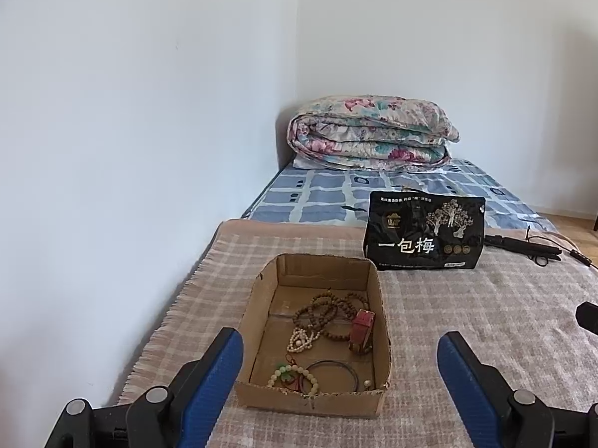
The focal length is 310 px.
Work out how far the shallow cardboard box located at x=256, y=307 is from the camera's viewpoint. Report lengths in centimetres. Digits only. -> 42
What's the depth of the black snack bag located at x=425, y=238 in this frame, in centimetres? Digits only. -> 57
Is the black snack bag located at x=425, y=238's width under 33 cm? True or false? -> True.
